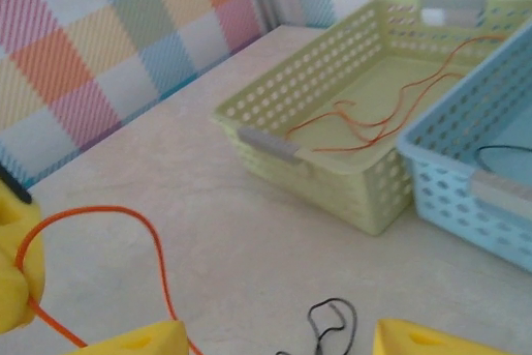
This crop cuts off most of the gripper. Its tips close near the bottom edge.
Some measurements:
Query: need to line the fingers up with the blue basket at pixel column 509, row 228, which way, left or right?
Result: right
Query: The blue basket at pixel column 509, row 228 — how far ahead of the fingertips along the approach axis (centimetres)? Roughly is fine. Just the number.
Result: 15
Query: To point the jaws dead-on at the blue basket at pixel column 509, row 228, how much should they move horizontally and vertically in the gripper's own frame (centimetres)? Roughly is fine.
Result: right 15 and down 6
